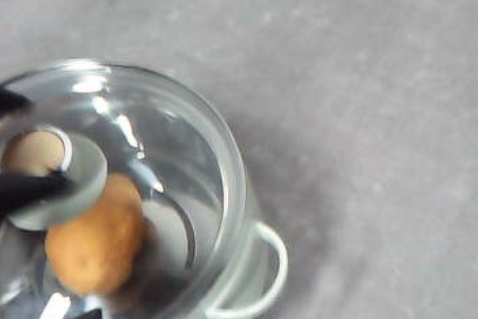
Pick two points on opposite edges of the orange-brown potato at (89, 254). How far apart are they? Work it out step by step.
Actual size ≈ 7.8 cm
Edge pixels: (59, 282), (141, 207)
Size in pixels = √((141 - 59)² + (282 - 207)²) = 111 px
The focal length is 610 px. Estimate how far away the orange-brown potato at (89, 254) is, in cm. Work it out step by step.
Depth = focal length · actual size / size in pixels = 610 · 7.8 / 111 = 42.9 cm
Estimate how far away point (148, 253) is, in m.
0.48
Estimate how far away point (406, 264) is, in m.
0.53
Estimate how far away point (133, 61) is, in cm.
64.4
